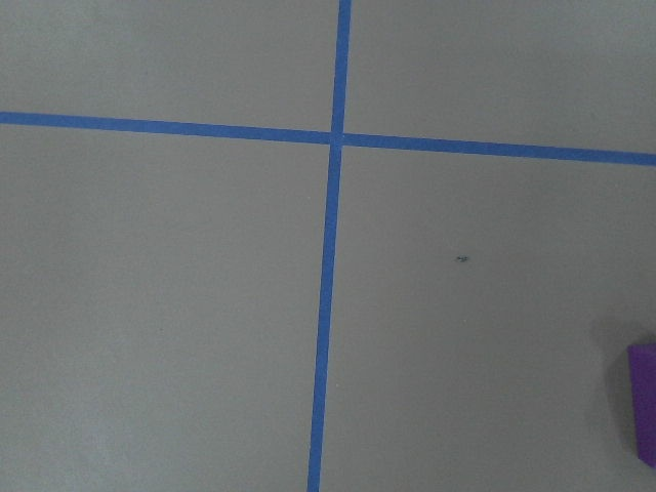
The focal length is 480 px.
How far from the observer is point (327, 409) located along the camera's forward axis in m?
0.391

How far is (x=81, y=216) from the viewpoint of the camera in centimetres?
39.0

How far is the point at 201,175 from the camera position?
15.24 inches

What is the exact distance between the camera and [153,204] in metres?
0.389

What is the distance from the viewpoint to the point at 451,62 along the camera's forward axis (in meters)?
0.381

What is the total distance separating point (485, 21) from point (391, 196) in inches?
6.22

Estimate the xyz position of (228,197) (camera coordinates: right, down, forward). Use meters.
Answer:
(-0.082, -0.042, 0.387)

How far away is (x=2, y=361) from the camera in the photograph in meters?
0.395

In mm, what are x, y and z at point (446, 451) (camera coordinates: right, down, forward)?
(96, 166, 390)

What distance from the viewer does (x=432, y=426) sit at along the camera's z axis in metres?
0.390

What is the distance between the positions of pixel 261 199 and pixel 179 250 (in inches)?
3.11

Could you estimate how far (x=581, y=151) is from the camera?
15.01 inches

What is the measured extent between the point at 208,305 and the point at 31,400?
16.9 cm

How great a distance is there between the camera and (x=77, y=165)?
0.389m

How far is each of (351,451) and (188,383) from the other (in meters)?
0.145

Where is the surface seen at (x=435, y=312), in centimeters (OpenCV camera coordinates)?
(8.6, 5.1, 38.7)

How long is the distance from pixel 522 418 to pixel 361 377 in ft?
0.444

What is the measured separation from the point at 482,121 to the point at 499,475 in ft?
0.945
